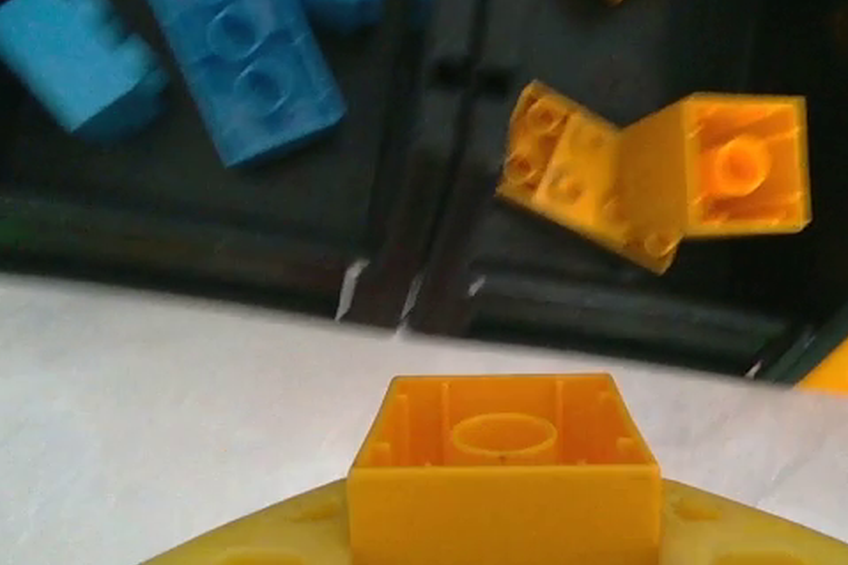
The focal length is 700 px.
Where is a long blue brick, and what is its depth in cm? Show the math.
Position in the image: (229, 29)
Endpoints: (173, 55), (297, 1)
Size in pixels = sqrt((297 - 173)**2 + (55 - 1)**2) = 135 px
True size ~ 3.4 cm
Distance from the camera = focal length * true size / size in pixels = 700 * 3.4 / 135 = 17.6 cm
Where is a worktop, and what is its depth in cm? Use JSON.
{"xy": [156, 394], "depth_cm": 19.7}
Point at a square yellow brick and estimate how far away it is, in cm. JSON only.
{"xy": [507, 475], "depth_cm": 7.0}
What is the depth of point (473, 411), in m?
0.097
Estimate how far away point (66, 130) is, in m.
0.191
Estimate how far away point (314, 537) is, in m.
0.073
